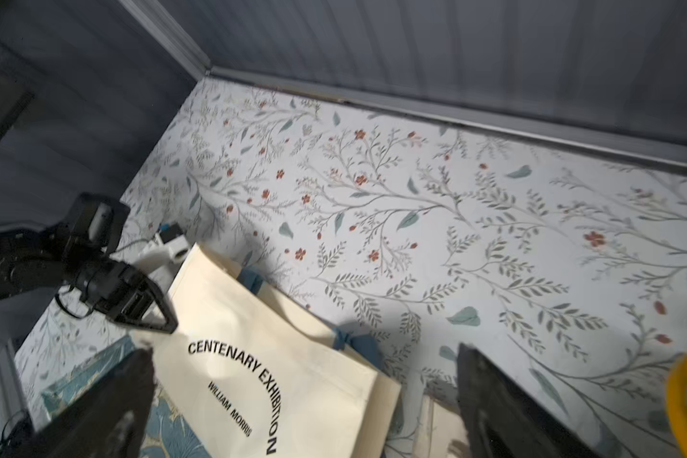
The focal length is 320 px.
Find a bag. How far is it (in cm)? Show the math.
Location: (270, 396)
Endpoints: (206, 449), (292, 327)
Size in pixels = √((292 − 206)² + (449 − 327)²) = 149 px
Real size ≈ 15.6 cm
Depth = focal length × real size / size in pixels = 320 × 15.6 / 149 = 33.5 cm
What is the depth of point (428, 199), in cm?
41.1
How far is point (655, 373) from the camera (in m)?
0.261
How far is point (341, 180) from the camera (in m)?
0.489
